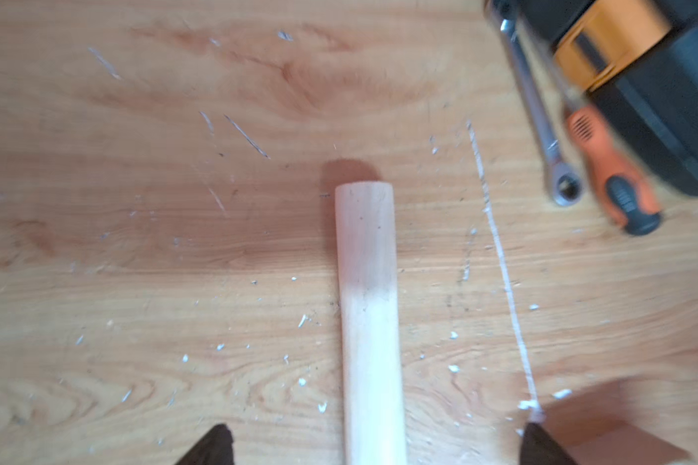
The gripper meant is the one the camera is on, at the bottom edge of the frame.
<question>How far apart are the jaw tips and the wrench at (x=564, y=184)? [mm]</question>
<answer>About 197 mm</answer>
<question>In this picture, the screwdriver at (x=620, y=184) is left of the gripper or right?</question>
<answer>Right</answer>
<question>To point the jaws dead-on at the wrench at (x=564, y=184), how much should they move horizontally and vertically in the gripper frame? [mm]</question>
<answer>Right 121 mm, up 26 mm</answer>
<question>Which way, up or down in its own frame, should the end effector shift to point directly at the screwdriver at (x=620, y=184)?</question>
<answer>Up</answer>
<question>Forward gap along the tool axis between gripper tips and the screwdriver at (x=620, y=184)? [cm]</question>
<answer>About 13.8 cm</answer>
